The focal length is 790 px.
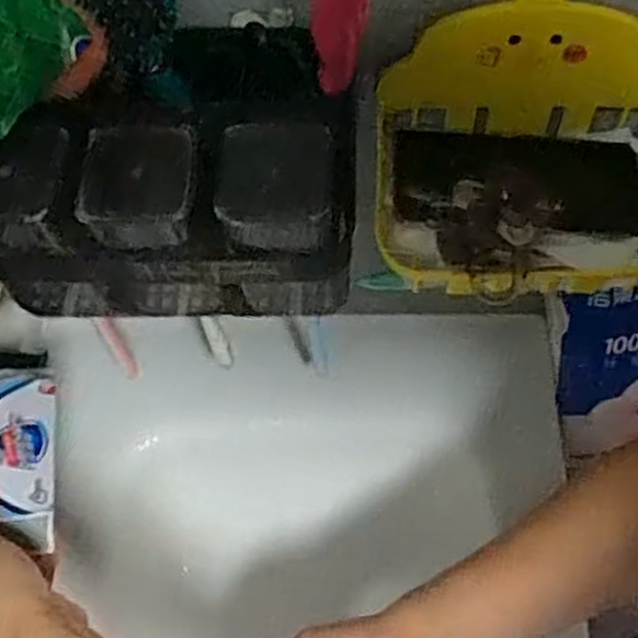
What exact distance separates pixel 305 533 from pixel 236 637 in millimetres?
111

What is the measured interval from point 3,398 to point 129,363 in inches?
6.68

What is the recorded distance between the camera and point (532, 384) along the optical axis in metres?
0.687

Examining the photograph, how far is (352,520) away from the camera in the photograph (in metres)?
0.740

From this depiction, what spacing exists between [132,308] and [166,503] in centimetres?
26.2

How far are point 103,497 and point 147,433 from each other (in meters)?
0.065

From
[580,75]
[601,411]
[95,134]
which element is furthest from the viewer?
[601,411]

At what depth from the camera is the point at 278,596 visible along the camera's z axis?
2.442 ft

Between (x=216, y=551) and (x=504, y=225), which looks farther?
(x=216, y=551)

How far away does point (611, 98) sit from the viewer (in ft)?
1.598

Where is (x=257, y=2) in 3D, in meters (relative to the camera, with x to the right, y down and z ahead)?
(-0.035, -0.181, 0.455)

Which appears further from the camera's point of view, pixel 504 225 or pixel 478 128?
pixel 478 128

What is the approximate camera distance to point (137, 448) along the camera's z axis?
69.2cm

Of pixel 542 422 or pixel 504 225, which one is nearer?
pixel 504 225

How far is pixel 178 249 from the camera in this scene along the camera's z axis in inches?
17.38

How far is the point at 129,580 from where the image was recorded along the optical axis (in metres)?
0.708

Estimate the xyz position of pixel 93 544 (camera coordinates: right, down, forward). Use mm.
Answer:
(-189, 190, 693)

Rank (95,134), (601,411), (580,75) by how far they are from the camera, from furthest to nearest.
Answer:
(601,411) → (580,75) → (95,134)

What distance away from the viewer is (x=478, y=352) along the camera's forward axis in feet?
2.293

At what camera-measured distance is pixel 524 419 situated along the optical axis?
69.2cm

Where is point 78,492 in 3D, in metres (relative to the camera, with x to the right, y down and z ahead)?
(-0.199, 0.145, 0.684)

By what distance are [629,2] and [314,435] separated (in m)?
0.432

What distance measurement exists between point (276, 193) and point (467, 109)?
15.0 cm
